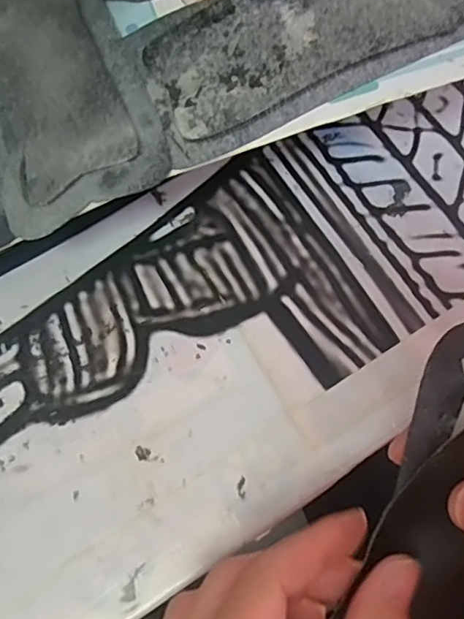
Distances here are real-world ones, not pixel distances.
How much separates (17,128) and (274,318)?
186 mm

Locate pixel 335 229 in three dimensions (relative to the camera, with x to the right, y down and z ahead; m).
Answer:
(0.066, -0.051, 0.354)

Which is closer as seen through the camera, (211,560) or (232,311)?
(211,560)

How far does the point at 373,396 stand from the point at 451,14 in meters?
0.227

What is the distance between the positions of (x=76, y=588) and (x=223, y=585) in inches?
4.75

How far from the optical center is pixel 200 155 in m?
0.304

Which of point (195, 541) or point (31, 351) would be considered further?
point (31, 351)

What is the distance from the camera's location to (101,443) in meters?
0.312

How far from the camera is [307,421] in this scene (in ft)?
1.014

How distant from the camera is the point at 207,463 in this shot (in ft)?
1.003

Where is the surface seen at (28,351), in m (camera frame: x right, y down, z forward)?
(-0.114, 0.023, 0.333)

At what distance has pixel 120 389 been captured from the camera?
32.2cm

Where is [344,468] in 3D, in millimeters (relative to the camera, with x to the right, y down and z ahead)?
(59, 82, 302)

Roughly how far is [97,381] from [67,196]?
0.103 metres

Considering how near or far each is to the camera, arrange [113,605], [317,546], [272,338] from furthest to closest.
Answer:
[272,338]
[113,605]
[317,546]

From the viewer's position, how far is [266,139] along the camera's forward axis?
30.2 cm

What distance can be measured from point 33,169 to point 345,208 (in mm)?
189

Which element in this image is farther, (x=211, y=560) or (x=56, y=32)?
(x=56, y=32)

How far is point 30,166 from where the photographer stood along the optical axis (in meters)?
0.319

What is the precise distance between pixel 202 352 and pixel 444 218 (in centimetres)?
17.7

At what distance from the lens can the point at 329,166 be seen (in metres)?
0.372

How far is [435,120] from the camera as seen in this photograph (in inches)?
15.15

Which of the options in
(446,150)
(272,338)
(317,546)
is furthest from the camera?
(446,150)
